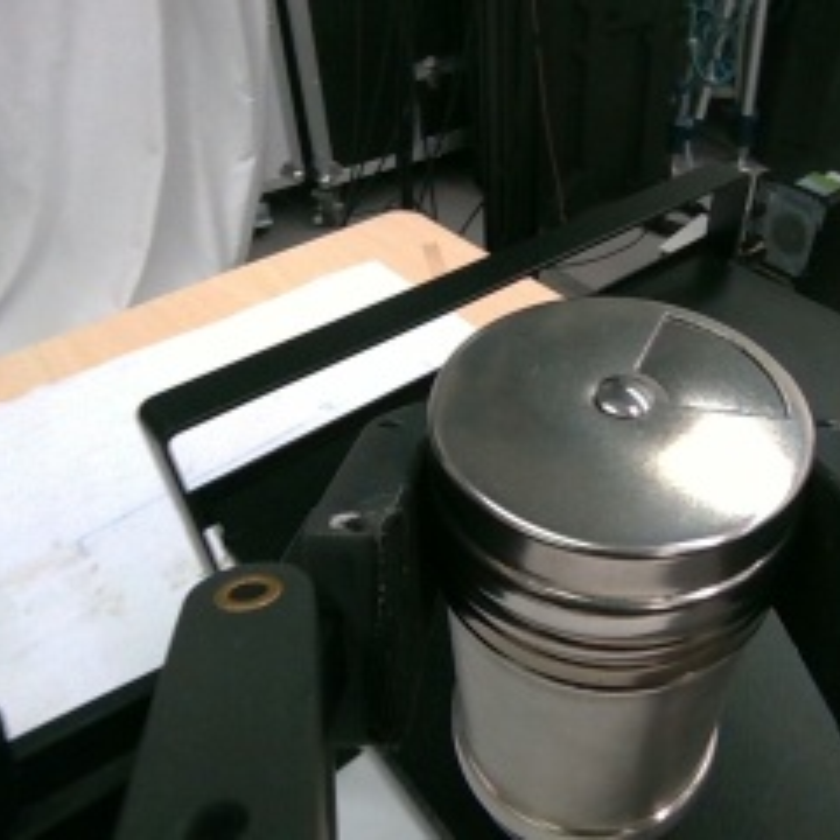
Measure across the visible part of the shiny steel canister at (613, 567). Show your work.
Real size ≈ 3.3 cm
Edges: (446, 567), (771, 567)
Apparent size = 771 - 446 = 325 px
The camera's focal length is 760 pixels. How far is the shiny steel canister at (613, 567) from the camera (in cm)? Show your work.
Depth = focal length × real size / apparent size = 760 × 3.3 / 325 = 7.7 cm
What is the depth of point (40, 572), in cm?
35.5
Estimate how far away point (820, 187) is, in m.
1.400
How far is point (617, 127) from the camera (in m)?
1.869
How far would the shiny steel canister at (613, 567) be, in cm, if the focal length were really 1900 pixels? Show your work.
Depth = focal length × real size / apparent size = 1900 × 3.3 / 325 = 19.3 cm
